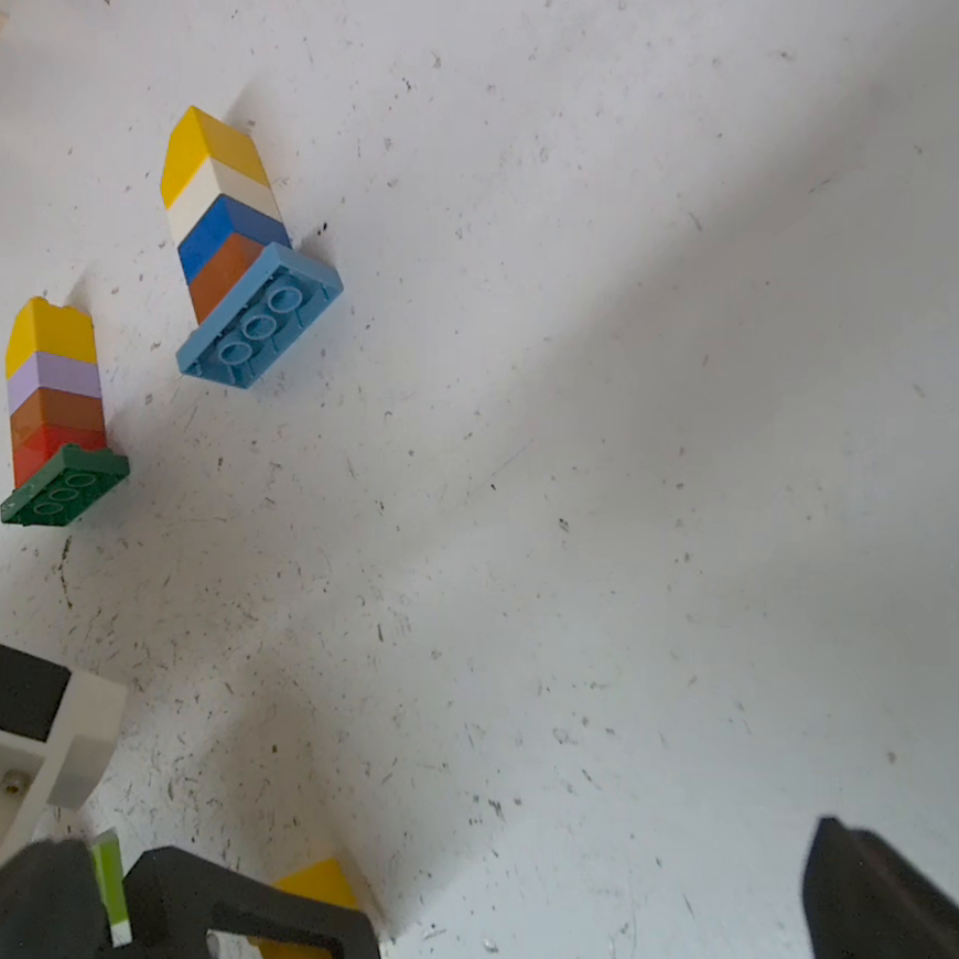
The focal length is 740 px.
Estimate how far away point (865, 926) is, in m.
0.078
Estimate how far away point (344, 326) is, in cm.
28.4
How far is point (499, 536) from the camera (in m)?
0.232
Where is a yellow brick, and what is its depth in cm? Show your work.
Pixel: (203, 141)
Endpoints: (166, 160), (252, 143)
Size in the image = √((252 - 166)² + (160 - 143)²) = 88 px
Real size ≈ 3.7 cm
Distance = focal length · real size / size in the image = 740 · 3.7 / 88 = 31.1 cm
